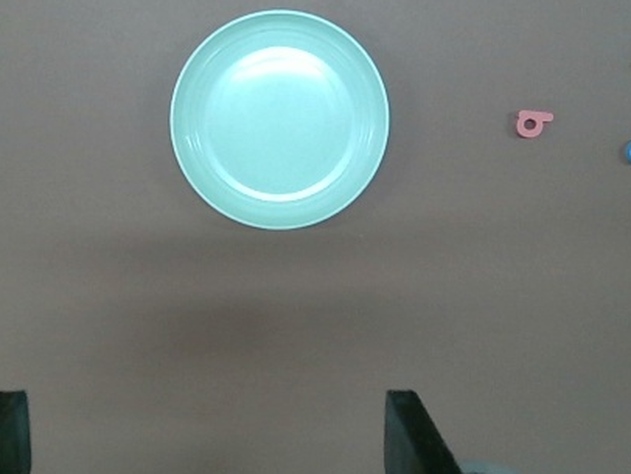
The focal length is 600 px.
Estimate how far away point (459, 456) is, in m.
0.606
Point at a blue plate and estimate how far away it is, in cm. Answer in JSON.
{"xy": [278, 111], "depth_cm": 56.4}
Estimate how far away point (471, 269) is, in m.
0.583
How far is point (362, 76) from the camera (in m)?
0.546
